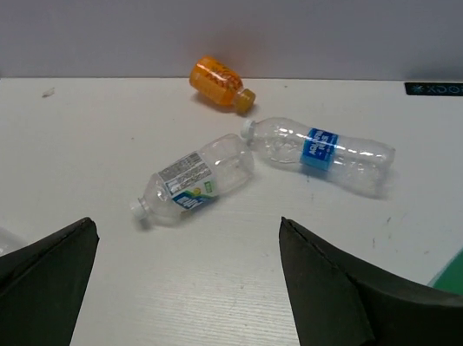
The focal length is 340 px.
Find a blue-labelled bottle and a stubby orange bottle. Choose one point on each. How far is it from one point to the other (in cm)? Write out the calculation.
Blue-labelled bottle: at (353, 162), depth ≈ 48.5 cm
Stubby orange bottle: at (212, 79), depth ≈ 59.5 cm
Difference in the image plane ≈ 25.1 cm
Depth difference = 59.5 - 48.5 = 11.0 cm
Straight-line distance = √(difference in the image plane² + depth difference²) = √(25.1² + 11.0²) = 27.4 cm
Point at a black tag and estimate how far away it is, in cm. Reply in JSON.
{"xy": [414, 88], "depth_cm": 59.4}
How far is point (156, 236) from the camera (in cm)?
51.2
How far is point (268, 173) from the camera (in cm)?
54.4
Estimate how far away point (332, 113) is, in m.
0.591
